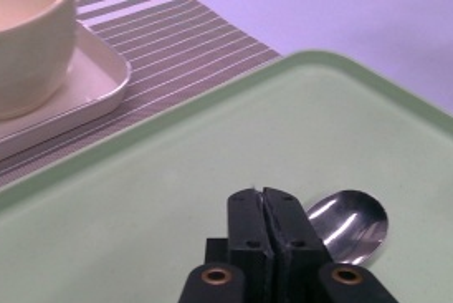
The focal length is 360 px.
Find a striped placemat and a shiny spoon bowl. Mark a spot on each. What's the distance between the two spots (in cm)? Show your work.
Striped placemat: pixel (185, 50), depth ~ 28.8 cm
Shiny spoon bowl: pixel (346, 217), depth ~ 18.2 cm
Offset across the image ~ 15.8 cm
Depth offset = 28.8 - 18.2 = 10.6 cm
Distance = sqrt(offset across the image**2 + depth offset**2) = sqrt(15.8**2 + 10.6**2) = 19.0 cm
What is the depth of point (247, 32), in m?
0.32
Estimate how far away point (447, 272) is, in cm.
17.9
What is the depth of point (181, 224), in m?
0.18
